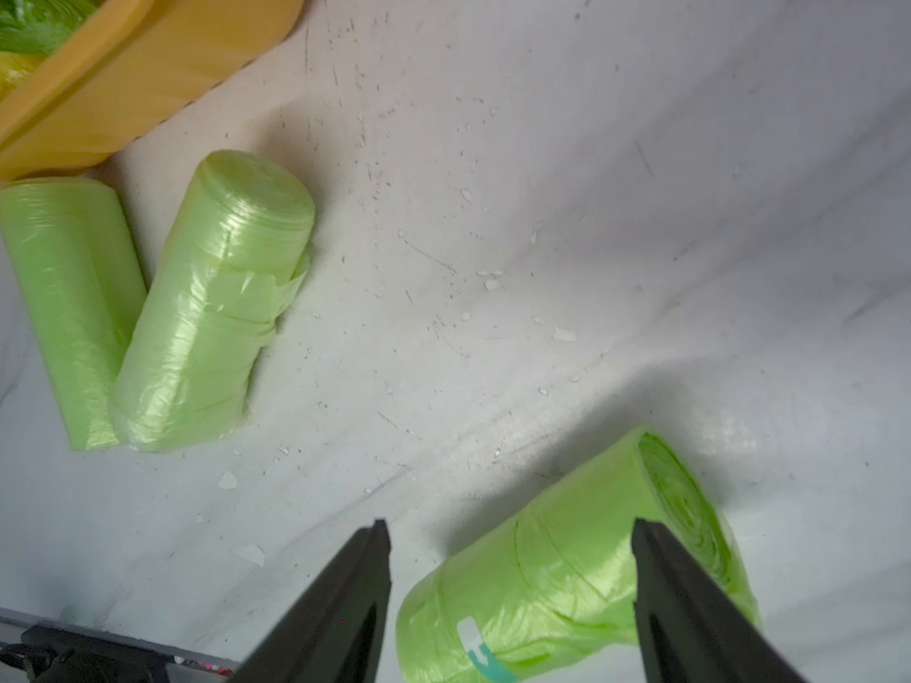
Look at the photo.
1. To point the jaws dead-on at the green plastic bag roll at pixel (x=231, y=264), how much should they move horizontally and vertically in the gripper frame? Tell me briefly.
Go 11.3cm to the left and 2.4cm up.
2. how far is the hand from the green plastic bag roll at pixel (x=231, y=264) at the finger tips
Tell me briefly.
Around 15.2cm, I'd say.
